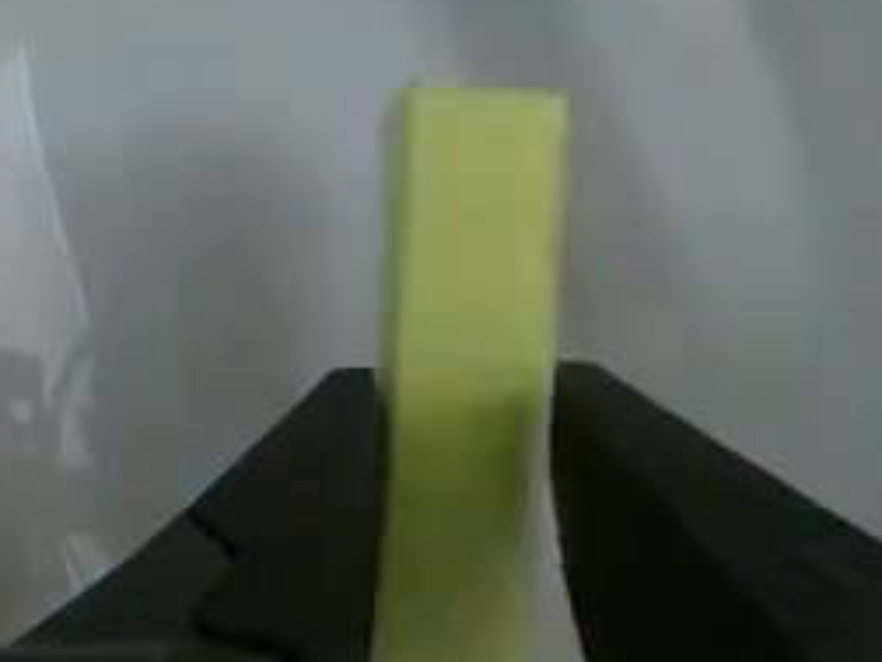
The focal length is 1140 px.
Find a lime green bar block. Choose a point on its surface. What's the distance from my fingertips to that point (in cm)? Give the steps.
Where the fingertips would meet: pixel (477, 411), depth ≈ 10.9 cm
Lime green bar block: pixel (481, 138), depth ≈ 10.2 cm
Ahead = object depth − fingertip depth = 10.2 − 10.9 = -0.7 cm
Right of the fingertips ≈ 0.0 cm
Down from the fingertips ≈ -2.6 cm
Straight-line distance = √(ahead² + right² + down²) = √((-0.7)² + 0.0² + (-2.6)²) = 2.7 cm
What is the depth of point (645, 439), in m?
0.087
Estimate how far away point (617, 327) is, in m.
0.152
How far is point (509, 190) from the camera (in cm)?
10.1
